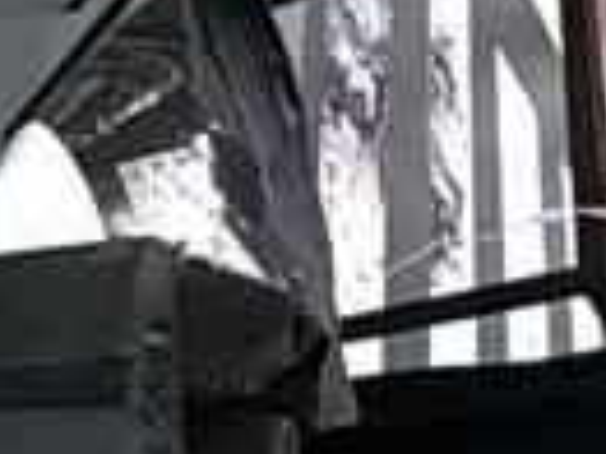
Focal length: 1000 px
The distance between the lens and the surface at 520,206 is 175.3 in.
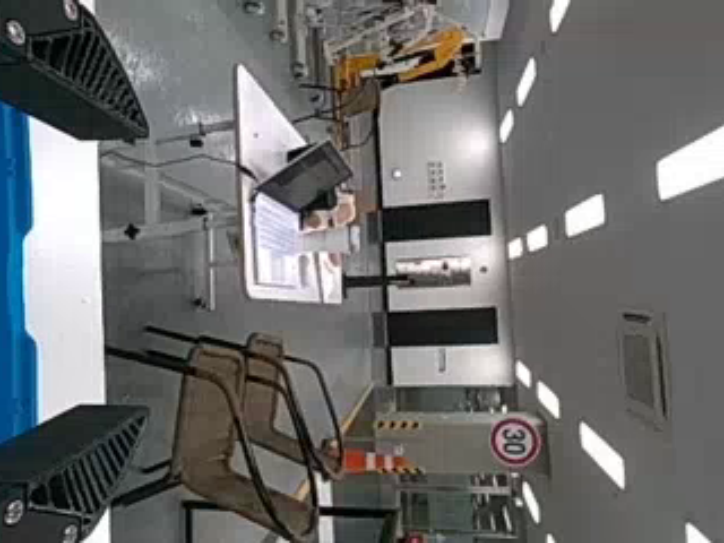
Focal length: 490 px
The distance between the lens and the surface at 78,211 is 20.6 in.
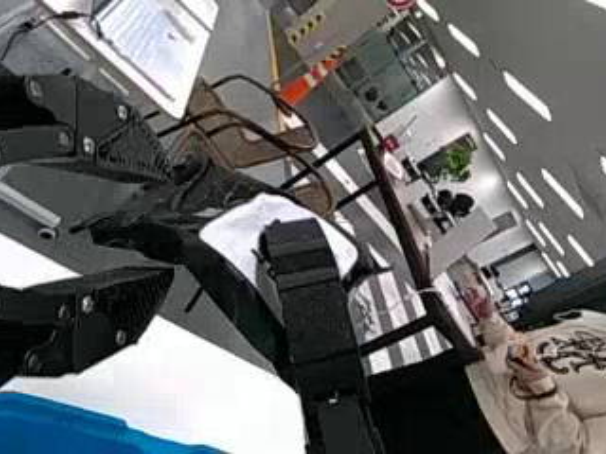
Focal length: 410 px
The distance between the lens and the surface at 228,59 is 180.7 in.
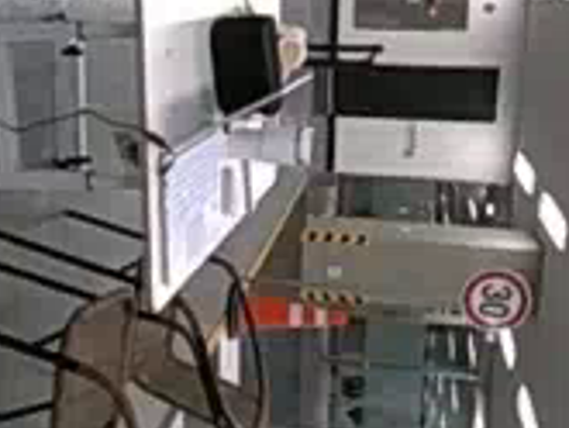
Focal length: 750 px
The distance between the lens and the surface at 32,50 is 85.7 in.
